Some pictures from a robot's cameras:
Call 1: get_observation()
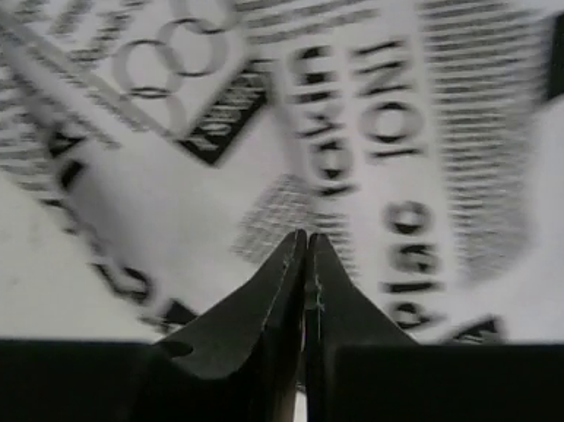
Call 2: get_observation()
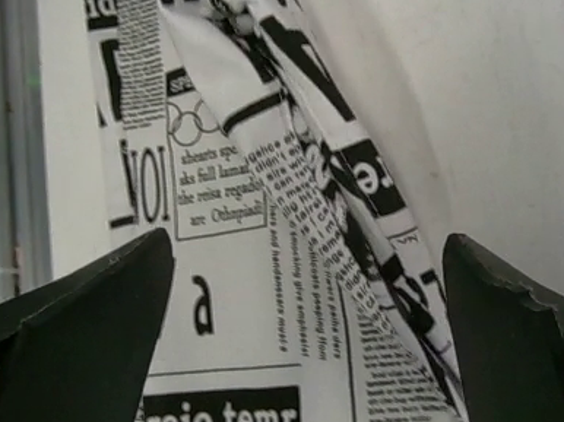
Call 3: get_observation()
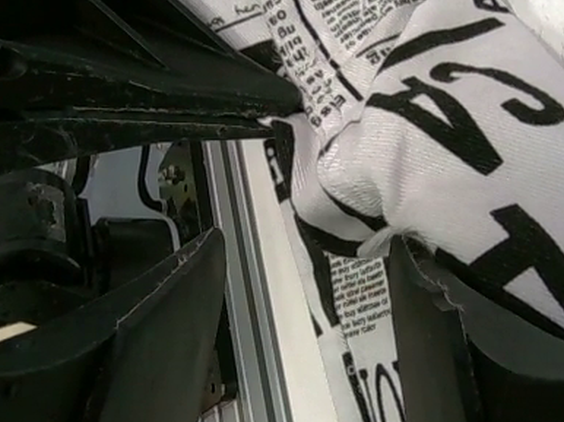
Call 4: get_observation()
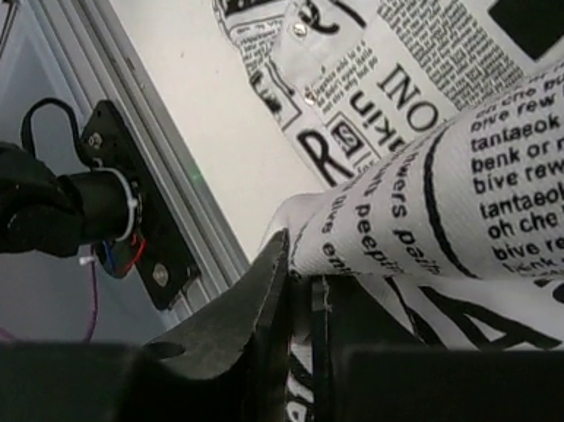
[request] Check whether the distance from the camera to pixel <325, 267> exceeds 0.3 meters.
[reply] No.
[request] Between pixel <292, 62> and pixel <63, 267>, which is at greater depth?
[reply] Pixel <63, 267>.
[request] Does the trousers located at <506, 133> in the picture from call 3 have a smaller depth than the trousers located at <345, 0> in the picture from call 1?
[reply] Yes.
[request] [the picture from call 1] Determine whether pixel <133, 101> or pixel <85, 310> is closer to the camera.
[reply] Pixel <133, 101>.
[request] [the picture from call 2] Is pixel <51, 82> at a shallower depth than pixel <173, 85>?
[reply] No.
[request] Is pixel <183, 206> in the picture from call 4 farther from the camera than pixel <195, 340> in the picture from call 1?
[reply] Yes.
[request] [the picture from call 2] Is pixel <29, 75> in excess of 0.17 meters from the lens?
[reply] Yes.
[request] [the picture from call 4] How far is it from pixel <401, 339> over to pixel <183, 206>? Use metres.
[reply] 0.423 meters.
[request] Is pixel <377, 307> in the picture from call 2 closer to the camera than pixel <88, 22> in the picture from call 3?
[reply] No.
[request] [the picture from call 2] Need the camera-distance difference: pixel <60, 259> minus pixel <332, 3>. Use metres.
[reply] 0.068 meters.
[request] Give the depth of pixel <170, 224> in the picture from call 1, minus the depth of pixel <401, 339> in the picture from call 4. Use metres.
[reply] 0.143 meters.
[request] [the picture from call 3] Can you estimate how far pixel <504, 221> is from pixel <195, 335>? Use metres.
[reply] 0.071 meters.
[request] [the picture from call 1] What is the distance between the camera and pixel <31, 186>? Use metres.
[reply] 0.213 meters.
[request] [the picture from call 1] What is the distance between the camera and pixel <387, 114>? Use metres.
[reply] 0.216 meters.
